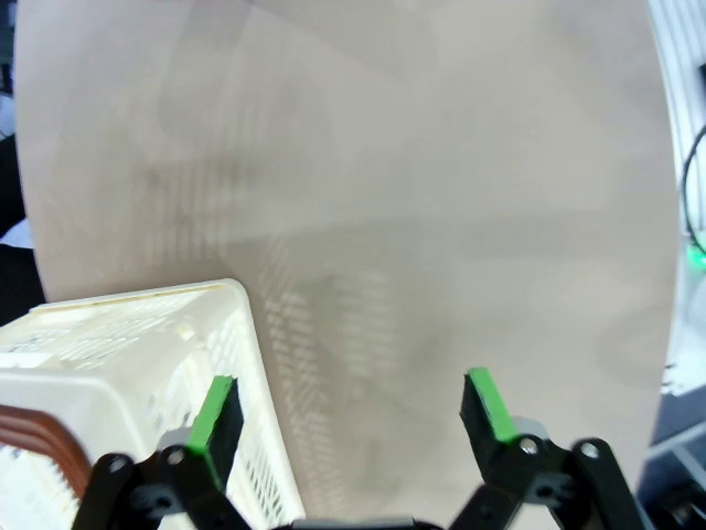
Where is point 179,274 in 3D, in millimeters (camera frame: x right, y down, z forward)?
(-140, 2, 304)

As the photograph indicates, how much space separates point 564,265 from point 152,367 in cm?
28.3

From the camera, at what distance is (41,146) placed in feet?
0.936

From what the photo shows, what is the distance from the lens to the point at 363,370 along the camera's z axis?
0.311 m

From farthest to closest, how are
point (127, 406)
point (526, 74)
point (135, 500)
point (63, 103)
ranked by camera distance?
point (63, 103) → point (526, 74) → point (127, 406) → point (135, 500)

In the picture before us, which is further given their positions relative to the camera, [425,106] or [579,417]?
[579,417]

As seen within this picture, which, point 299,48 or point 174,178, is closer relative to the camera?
point 299,48

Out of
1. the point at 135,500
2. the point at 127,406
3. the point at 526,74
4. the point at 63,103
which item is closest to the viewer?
the point at 135,500

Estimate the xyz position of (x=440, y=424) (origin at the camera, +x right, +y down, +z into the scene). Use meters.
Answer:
(0.076, 0.130, 0.319)

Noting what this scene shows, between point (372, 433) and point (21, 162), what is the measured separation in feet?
1.406

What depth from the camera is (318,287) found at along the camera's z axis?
29.8cm

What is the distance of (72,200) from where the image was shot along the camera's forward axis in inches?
11.65

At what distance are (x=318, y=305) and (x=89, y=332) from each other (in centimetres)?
16.7

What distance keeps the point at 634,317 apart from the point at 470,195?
0.606 ft

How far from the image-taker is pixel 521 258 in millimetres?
280

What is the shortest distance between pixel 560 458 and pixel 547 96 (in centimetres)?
25.4

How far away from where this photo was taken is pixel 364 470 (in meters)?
0.337

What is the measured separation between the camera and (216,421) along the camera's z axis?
10.8cm

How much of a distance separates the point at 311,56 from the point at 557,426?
36.9 cm

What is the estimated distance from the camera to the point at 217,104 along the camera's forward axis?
269 millimetres

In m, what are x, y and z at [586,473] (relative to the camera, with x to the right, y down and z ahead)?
(0.057, 0.049, 0.077)

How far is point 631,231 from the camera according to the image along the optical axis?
266 mm
